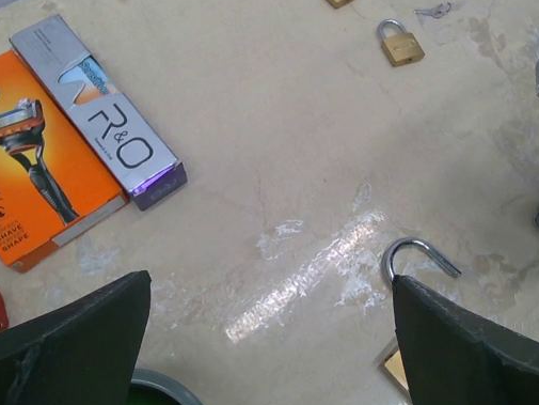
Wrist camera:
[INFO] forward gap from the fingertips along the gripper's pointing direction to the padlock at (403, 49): 13.4 inches.
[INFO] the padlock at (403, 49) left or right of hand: Right.
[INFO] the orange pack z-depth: 12.8 inches.
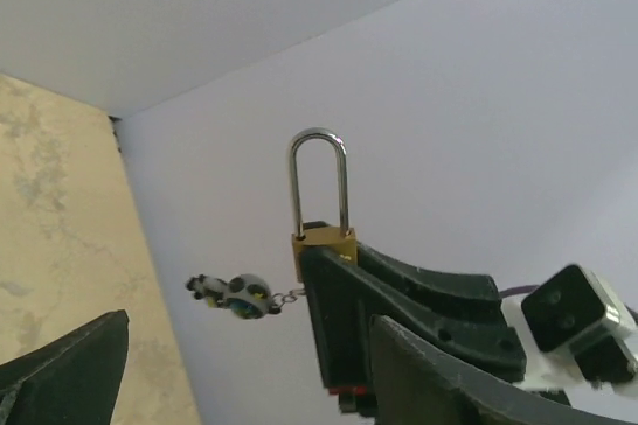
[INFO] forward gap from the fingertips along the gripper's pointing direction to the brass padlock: 2.5 inches.
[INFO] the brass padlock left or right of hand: Right.
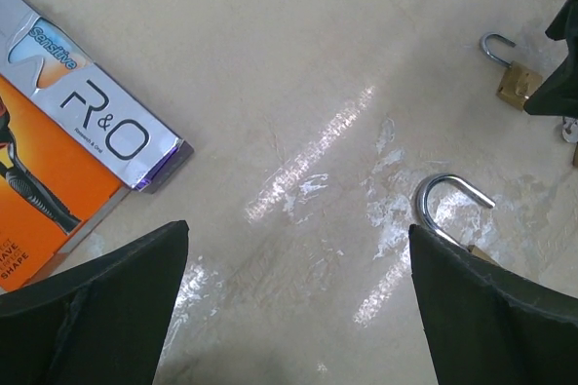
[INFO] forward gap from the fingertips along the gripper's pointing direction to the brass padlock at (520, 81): 8.0 inches.
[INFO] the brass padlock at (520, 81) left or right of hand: Right.
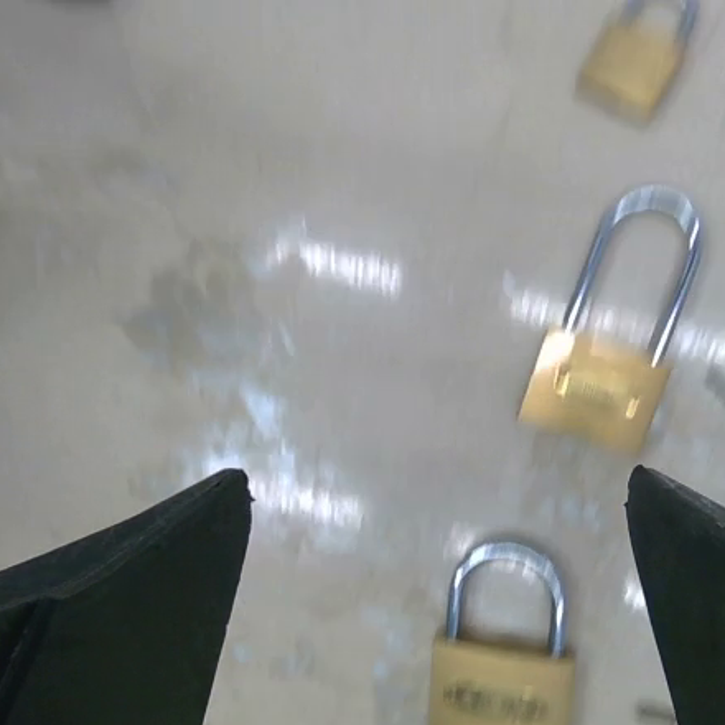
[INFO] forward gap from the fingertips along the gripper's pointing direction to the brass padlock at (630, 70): 8.2 inches.
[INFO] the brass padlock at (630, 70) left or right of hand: Right.
